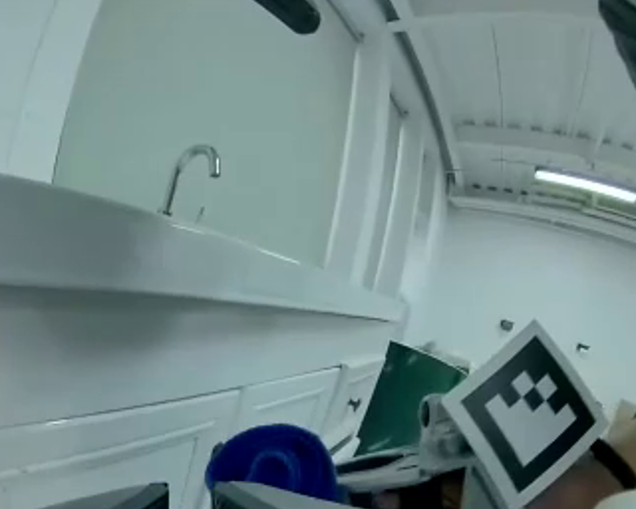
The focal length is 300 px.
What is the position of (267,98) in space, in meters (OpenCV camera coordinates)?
(-0.177, -0.681, 1.316)

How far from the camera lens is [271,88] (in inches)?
52.60

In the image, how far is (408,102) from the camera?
289.8 cm

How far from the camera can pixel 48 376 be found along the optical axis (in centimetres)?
11.9

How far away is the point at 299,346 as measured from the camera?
1.332 ft

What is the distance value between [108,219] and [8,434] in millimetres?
150

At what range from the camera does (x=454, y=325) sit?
4387 millimetres

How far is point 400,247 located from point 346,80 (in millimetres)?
1591

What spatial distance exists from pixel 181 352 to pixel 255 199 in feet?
3.687

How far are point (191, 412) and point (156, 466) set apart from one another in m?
0.064

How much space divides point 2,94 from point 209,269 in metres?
0.626

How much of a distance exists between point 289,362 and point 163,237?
0.910 ft

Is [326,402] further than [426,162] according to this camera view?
No

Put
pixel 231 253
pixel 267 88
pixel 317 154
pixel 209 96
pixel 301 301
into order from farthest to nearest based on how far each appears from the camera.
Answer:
pixel 317 154 > pixel 267 88 > pixel 209 96 > pixel 301 301 > pixel 231 253

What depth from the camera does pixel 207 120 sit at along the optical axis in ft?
3.366

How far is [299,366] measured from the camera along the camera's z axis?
1.370ft

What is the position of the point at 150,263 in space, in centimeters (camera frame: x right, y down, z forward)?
(-9.4, 0.1, 15.7)

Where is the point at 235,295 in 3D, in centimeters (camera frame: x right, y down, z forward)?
(-6.3, 3.1, 23.1)

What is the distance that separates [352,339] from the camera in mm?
601

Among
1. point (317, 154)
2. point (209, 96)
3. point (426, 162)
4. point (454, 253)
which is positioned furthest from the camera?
point (454, 253)

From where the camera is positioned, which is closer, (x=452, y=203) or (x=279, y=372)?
(x=279, y=372)

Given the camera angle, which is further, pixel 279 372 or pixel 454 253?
pixel 454 253

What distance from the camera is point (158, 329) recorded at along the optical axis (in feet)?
0.645
